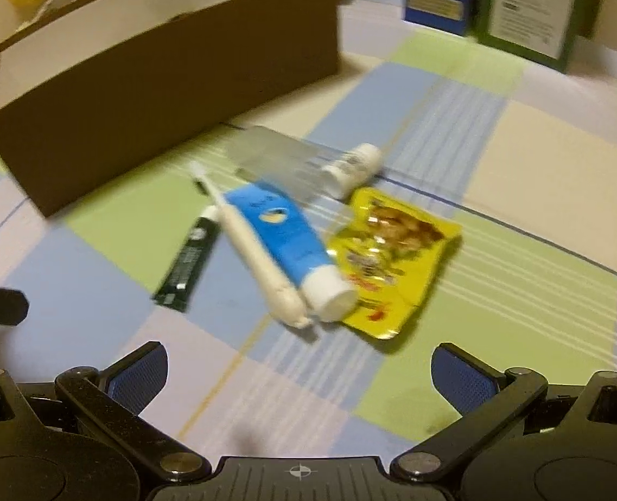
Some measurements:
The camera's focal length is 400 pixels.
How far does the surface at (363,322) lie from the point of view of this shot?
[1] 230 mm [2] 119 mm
1
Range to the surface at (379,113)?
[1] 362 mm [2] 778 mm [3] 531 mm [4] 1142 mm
1
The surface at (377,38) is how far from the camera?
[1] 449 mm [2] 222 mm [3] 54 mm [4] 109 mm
1
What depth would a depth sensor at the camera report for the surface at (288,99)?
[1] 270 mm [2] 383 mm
2
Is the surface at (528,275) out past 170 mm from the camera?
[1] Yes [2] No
1
